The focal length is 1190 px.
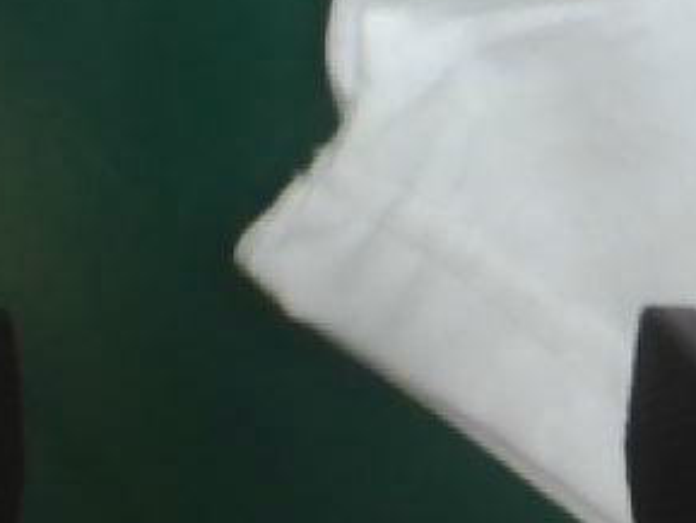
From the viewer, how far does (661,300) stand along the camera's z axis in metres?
0.170

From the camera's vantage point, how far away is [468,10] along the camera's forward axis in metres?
0.150

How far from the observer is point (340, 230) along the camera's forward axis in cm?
16.2

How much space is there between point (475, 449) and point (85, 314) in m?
0.060

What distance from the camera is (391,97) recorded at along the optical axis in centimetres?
15.4

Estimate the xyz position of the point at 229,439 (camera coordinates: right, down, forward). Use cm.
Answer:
(-1.7, 2.6, 17.9)

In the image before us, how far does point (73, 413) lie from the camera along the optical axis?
6.90 inches

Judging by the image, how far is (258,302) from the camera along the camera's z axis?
0.559ft

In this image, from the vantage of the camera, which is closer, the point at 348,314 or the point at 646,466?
the point at 646,466

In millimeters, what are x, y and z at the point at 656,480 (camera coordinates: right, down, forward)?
(28, 20, 116)

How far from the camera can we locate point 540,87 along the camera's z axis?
0.510 feet

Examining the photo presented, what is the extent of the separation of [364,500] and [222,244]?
4.7 centimetres

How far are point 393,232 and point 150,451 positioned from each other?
0.164 ft

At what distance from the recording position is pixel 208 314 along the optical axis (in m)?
0.171

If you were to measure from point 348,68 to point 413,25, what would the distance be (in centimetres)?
1.0

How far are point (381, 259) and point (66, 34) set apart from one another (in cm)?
5.2

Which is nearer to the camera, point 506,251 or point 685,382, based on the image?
point 685,382

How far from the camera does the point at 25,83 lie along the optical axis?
15.5 cm

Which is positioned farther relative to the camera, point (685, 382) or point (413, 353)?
point (413, 353)

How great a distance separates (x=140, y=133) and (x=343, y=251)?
0.032 metres

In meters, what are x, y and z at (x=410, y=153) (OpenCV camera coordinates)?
(0.008, -0.014, 0.158)
